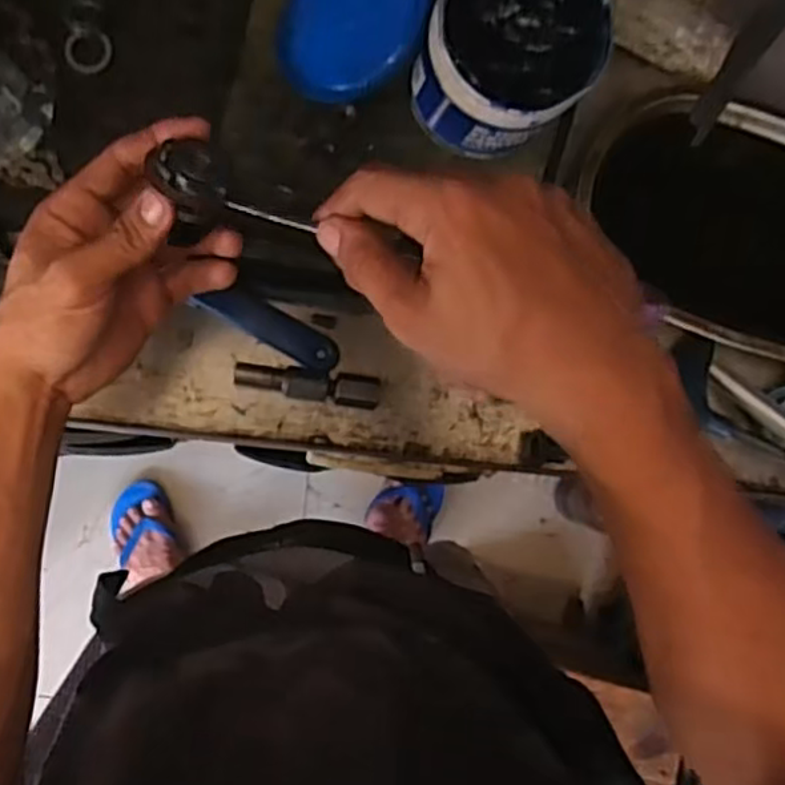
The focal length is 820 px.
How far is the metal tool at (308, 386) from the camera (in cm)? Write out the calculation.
Edge pixels: (233, 371), (381, 395)
Real size parallel to the image plane ≈ 9.7 cm
Size in the image = √((381 − 233)² + (395 − 371)²) = 150 px
Distance from the camera = focal length × real size / size in the image = 820 × 9.7 / 150 = 53.0 cm
